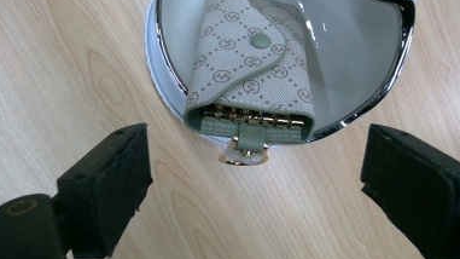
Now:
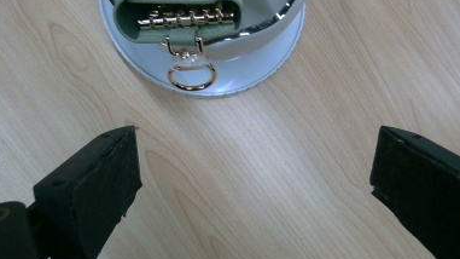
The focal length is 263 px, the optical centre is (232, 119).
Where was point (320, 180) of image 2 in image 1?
[330, 233]
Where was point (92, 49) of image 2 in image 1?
[129, 82]
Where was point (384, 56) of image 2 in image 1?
[413, 121]
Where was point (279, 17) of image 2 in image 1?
[343, 125]
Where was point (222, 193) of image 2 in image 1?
[239, 237]
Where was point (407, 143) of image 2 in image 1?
on the gripper
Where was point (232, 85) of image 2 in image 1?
hidden
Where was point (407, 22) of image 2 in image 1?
[442, 89]
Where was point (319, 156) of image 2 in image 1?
[333, 211]
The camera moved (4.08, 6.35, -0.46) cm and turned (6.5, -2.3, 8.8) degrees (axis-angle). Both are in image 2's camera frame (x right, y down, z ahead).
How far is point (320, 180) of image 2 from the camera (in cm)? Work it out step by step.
In image 1: (330, 233)
Lens distortion: small
Corrected for the turn = (330, 233) rotated by (-6.5, 2.3, -8.8) degrees = (368, 254)
Parallax in y = 254 - 180 = 74 px
Pixels from centre = 254 - 119 = 135 px
Depth = (focal length × move down - pixels from centre × move ahead) / parallax = (263 × 6.35 - 135 × (-0.46)) / 74 = (1670.05 - (-62.1)) / 74 = 1732.15 / 74 = 23.4 cm
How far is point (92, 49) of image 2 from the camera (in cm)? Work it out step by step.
In image 1: (129, 82)
Lens distortion: small
Corrected for the turn = (129, 82) rotated by (-6.5, 2.3, -8.8) degrees = (139, 127)
Parallax in y = 127 - 49 = 78 px
Pixels from centre = 127 - 119 = 8 px
Depth = (focal length × move down - pixels from centre × move ahead) / parallax = (263 × 6.35 - 8 × (-0.46)) / 78 = (1670.05 - (-3.68)) / 78 = 1673.73 / 78 = 21.5 cm
